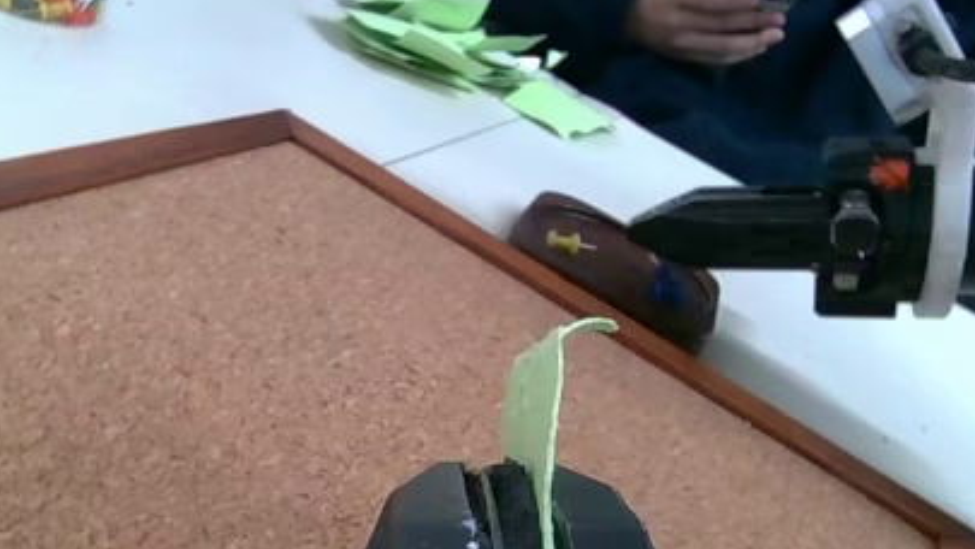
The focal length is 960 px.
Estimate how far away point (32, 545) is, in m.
0.165
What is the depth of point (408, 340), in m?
0.270
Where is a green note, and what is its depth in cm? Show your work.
Pixel: (540, 102)
Endpoints: (519, 89), (595, 131)
Span in the image = √((595 - 519)² + (131 - 89)²) = 87 px
Physical span ≈ 5.5 cm
Depth = focal length × physical span / span in the image = 960 × 5.5 / 87 = 60.7 cm
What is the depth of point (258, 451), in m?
0.207
